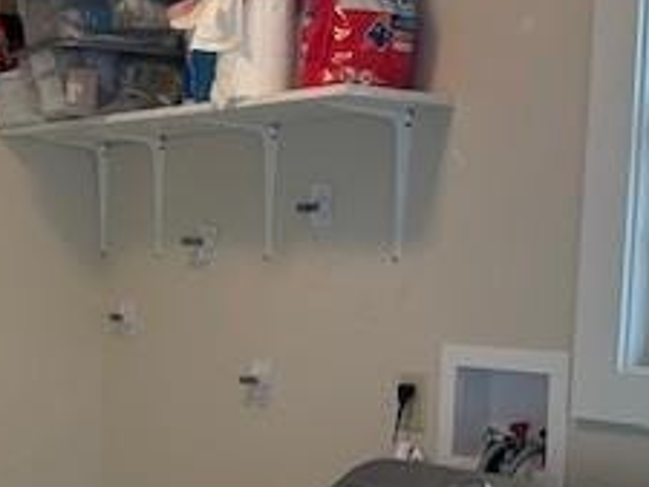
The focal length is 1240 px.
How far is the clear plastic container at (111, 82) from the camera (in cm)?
259.6
